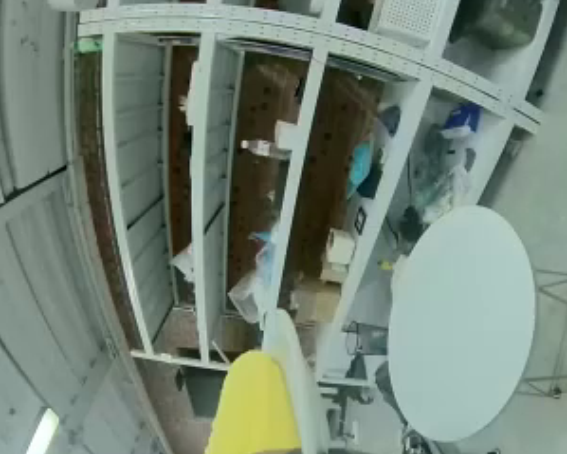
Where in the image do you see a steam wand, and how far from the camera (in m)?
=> Steam wand not found.
From this vantage point, how far off is the point at (143, 211)? In m, please. Just the number.
=> 1.68
Give a pixel on the table, and its distance along the optical axis in m.
=> (463, 321), 0.44 m
Between the point at (182, 232) and the point at (95, 175), how far is it? In m, please. Just the number.
=> 0.75
